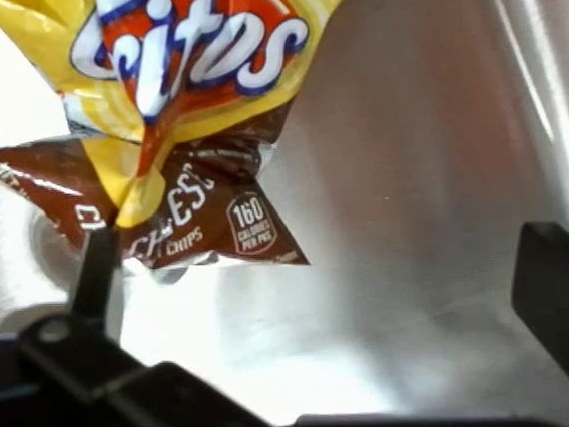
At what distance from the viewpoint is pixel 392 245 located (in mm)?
258

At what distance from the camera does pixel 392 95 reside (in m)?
0.235

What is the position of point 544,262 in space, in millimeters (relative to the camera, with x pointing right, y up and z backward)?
(51, -9, -156)

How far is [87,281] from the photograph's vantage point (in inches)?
5.10

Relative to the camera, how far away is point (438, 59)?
228mm

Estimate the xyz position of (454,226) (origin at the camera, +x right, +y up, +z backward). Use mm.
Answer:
(56, -4, -256)

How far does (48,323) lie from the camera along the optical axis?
0.373ft

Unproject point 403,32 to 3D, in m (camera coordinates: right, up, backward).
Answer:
(0.035, 0.054, -0.224)

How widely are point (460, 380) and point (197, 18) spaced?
0.175 meters

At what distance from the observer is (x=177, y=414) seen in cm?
8.9

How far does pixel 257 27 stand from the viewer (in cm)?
17.8

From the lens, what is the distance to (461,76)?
0.760 ft

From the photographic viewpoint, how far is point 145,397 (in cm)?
9.2
